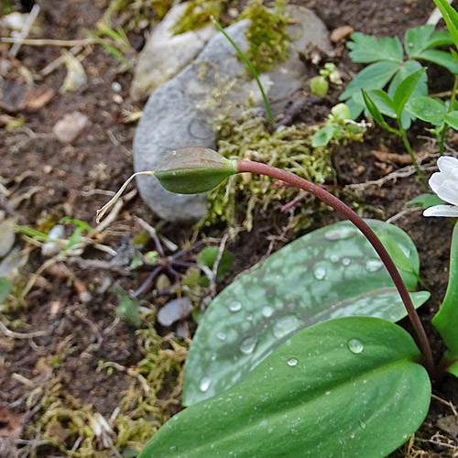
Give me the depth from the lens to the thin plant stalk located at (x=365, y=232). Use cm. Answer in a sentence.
Looking through the camera, the thin plant stalk located at (x=365, y=232) is about 23.7 cm away.

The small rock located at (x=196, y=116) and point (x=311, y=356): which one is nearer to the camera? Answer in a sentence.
Out of the small rock located at (x=196, y=116) and point (x=311, y=356), closest to the camera is point (x=311, y=356).

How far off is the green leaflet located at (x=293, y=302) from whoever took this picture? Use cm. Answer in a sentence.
As far as I can tell, the green leaflet located at (x=293, y=302) is 28.9 cm from the camera.

